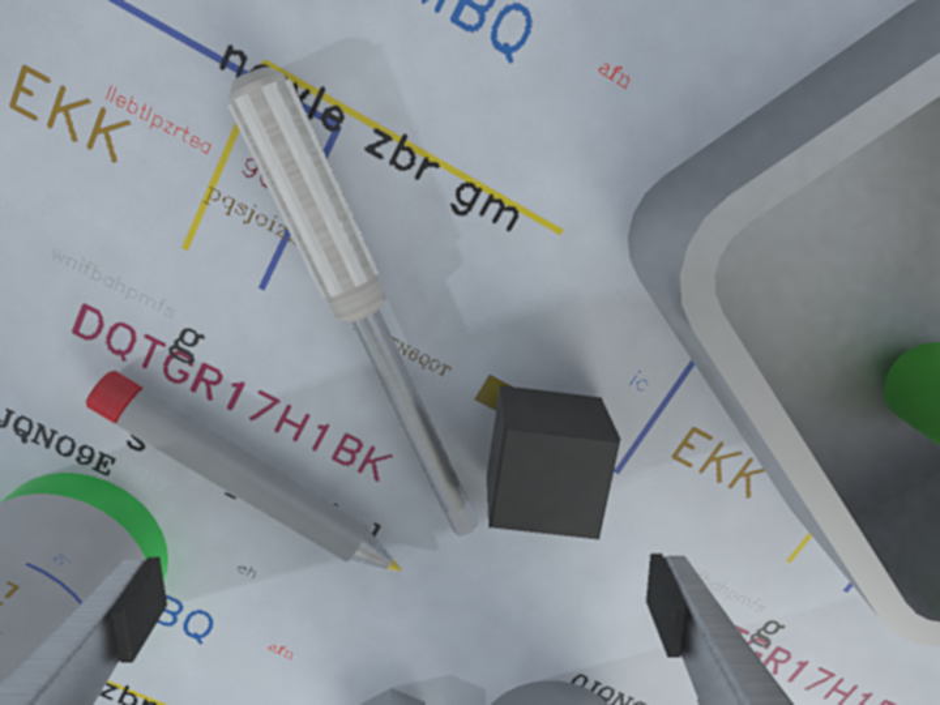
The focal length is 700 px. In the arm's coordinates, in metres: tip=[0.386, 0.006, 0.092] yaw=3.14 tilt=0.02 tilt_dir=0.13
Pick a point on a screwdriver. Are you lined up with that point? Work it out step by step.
Screwdriver: pixel (338, 260)
Where the gripper would land: (434, 380)
Error right in the picture ≈ -0.026 m
Error up in the picture ≈ 0.044 m
Picture right, in the arm's axes = (cos(yaw), sin(yaw)) = (cos(3.14), sin(3.14)) = (-1.000, 0.002)
Picture up, in the arm's axes = (-sin(yaw), cos(yaw)) = (-0.002, -1.000)
Move = error right × picture right + error up × picture up = -0.026 × (-1.000, 0.002) + 0.044 × (-0.002, -1.000) = (0.026, -0.044) m
New position = tip + move = (0.386, 0.006) + (0.026, -0.044) = (0.412, -0.038) m
Distance to move = √(0.026² + (-0.044)²) = 0.051 m
Lined up (within 0.02 m)? 0.051 ≥ 0.02, so no
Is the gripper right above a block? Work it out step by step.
Block: pixel (550, 462)
Where the gripper would land: (434, 380)
Error right in the picture ≈ 0.035 m
Error up in the picture ≈ -0.013 m
Picture right, in the arm's axes = (cos(yaw), sin(yaw)) = (cos(3.14), sin(3.14)) = (-1.000, 0.002)
Picture up, in the arm's axes = (-sin(yaw), cos(yaw)) = (-0.002, -1.000)
Move = error right × picture right + error up × picture up = 0.035 × (-1.000, 0.002) + (-0.013) × (-0.002, -1.000) = (-0.035, 0.013) m
New position = tip + move = (0.386, 0.006) + (-0.035, 0.013) = (0.351, 0.019) m
Distance to move = √((-0.035)² + 0.013²) = 0.037 m
Lined up (within 0.02 m)? 0.037 ≥ 0.02, so no
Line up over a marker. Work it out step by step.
Marker: pixel (235, 470)
Where the gripper would land: (434, 380)
Error right in the picture ≈ -0.065 m
Error up in the picture ≈ -0.026 m
Picture right, in the arm's axes = (cos(yaw), sin(yaw)) = (cos(3.14), sin(3.14)) = (-1.000, 0.002)
Picture up, in the arm's axes = (-sin(yaw), cos(yaw)) = (-0.002, -1.000)
Move = error right × picture right + error up × picture up = -0.065 × (-1.000, 0.002) + (-0.026) × (-0.002, -1.000) = (0.065, 0.026) m
New position = tip + move = (0.386, 0.006) + (0.065, 0.026) = (0.451, 0.032) m
Distance to move = √(0.065² + 0.026²) = 0.070 m
Lined up before the move (within 0.02 m)? 0.070 ≥ 0.02, so no
